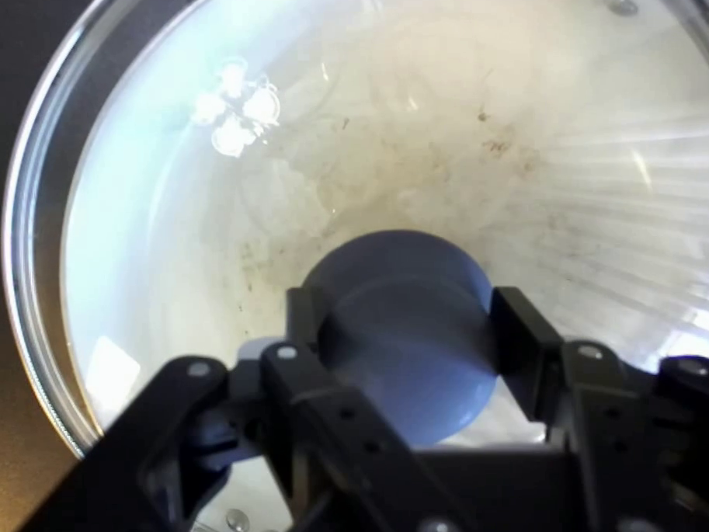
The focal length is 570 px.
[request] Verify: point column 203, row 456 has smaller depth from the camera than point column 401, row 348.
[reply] yes
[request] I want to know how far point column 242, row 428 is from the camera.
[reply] roughly 4.5 in
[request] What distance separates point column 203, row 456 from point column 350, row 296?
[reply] roughly 2.4 in
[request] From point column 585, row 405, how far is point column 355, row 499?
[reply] roughly 1.8 in
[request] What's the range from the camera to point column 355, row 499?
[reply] roughly 3.1 in
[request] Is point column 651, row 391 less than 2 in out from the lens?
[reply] no
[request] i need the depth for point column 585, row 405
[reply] roughly 4.0 in
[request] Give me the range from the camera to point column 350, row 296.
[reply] roughly 6.2 in
